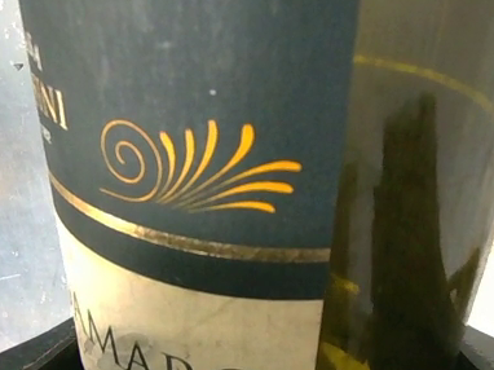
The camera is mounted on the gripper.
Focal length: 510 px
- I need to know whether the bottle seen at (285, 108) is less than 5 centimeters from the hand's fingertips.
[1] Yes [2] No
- [2] No
